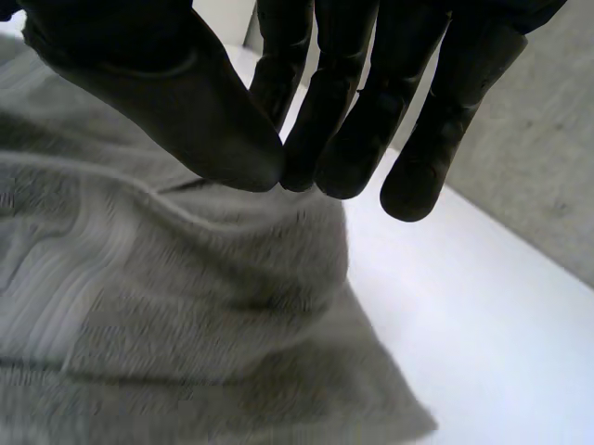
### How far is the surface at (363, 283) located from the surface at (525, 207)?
39.2 centimetres

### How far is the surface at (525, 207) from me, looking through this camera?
58.3 centimetres

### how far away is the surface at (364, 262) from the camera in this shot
38.0 centimetres

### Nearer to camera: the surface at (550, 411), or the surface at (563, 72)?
The surface at (550, 411)

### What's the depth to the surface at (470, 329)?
35.6 centimetres

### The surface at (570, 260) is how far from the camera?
55.5 centimetres

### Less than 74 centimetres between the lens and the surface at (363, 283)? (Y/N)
Y

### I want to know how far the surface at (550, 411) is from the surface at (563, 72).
46.5 centimetres

